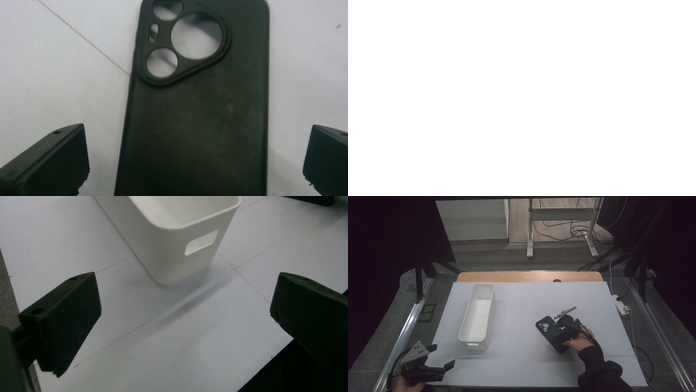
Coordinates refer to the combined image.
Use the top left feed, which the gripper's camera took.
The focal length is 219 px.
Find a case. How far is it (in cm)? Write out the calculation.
Pixel: (195, 125)
Edges: (125, 119), (267, 121)
Size in the image = sqrt((267 - 125)**2 + (121 - 119)**2) = 142 px
Real size ~ 7.9 cm
Depth = focal length * real size / size in the image = 219 * 7.9 / 142 = 12.2 cm
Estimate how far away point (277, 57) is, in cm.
13.1
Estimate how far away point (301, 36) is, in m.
0.13
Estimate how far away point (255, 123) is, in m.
0.12
